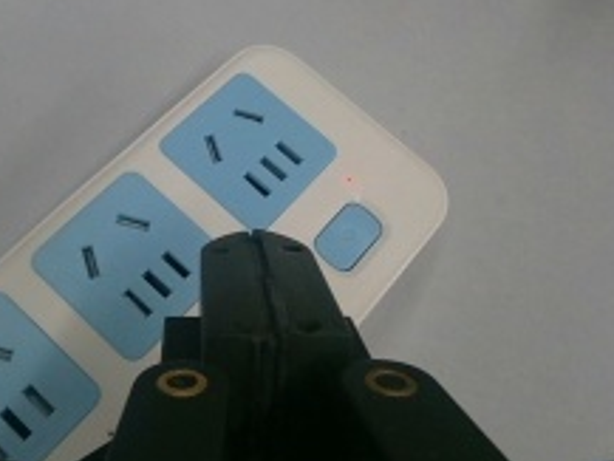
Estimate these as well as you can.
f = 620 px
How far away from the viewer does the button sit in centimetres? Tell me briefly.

Roughly 16 cm.

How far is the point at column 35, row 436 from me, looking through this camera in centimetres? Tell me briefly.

About 12 cm from the camera.

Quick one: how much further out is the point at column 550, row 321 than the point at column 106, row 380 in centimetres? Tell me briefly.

Roughly 7 cm farther from the camera.

